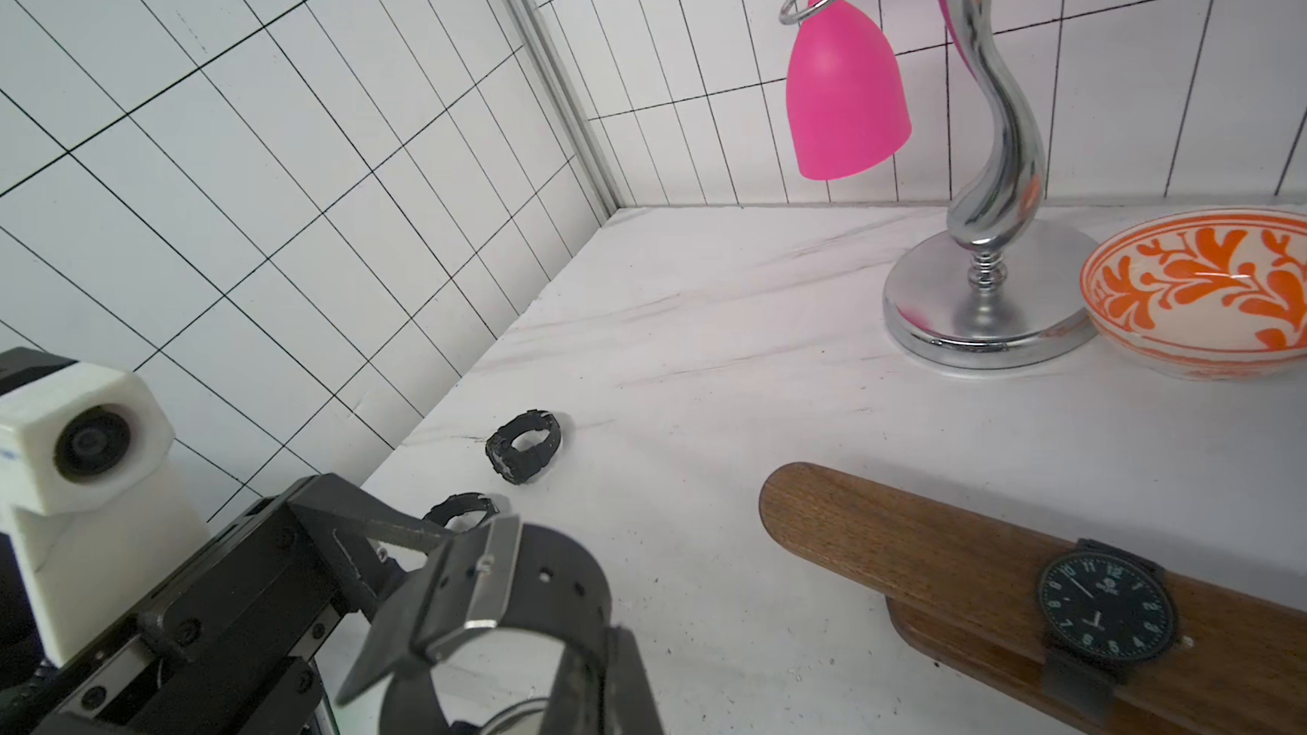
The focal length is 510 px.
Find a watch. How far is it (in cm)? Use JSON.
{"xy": [1106, 602], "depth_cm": 20.0}
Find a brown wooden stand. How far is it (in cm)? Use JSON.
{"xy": [1171, 712], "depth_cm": 18.4}
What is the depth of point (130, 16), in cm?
50.3
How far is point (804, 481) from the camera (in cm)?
30.0
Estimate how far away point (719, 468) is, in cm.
43.6
